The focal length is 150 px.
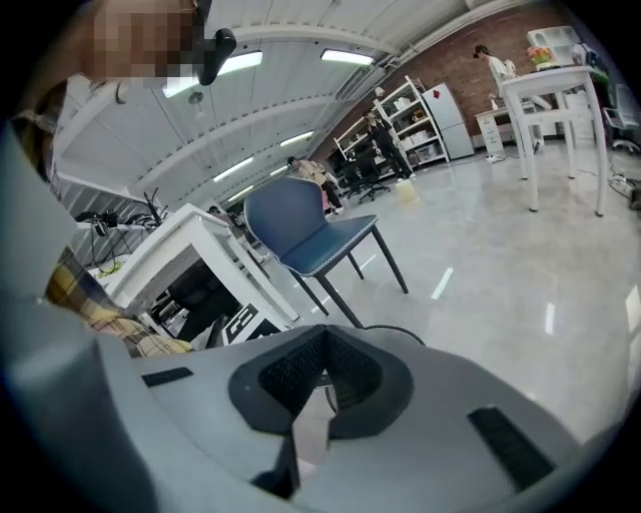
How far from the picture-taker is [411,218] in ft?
4.324

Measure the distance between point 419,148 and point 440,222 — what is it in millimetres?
3057

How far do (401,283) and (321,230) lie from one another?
49.2 cm

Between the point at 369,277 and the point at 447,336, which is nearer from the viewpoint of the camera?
the point at 447,336

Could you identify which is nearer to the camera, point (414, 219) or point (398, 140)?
point (414, 219)

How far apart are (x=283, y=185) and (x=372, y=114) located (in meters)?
3.288

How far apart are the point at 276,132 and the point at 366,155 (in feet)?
9.485

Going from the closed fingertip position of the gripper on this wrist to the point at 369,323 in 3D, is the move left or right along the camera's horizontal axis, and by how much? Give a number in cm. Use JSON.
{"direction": "right", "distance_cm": 21.6}

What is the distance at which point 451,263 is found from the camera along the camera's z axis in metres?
0.668

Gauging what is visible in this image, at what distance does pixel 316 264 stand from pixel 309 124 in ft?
18.249

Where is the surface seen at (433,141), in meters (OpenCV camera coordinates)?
(2.399, -2.458, 2.488)

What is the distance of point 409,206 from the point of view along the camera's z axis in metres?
1.586

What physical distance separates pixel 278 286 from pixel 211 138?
312.6 cm

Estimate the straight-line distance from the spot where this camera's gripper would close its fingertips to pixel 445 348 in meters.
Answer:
0.580

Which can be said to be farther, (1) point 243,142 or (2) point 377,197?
(1) point 243,142

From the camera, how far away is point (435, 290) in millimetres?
609

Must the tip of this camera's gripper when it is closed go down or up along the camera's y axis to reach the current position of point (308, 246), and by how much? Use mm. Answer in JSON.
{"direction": "up", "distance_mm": 77}

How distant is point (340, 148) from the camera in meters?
4.437

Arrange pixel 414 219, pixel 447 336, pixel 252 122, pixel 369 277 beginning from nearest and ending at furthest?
pixel 447 336 < pixel 369 277 < pixel 414 219 < pixel 252 122

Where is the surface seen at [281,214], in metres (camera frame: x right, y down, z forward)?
(-0.231, -0.199, 0.776)

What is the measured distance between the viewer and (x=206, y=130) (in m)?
1.990

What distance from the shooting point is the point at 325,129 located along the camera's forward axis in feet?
15.397

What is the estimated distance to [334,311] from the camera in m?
0.882

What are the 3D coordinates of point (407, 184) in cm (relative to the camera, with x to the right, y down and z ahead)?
(97.6, -80.4, 159.2)

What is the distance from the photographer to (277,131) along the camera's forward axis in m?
3.601

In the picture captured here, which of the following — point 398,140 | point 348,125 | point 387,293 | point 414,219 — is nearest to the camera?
point 387,293

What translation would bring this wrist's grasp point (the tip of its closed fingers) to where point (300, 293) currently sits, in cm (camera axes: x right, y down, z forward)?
(-20.5, 30.4, 117.6)
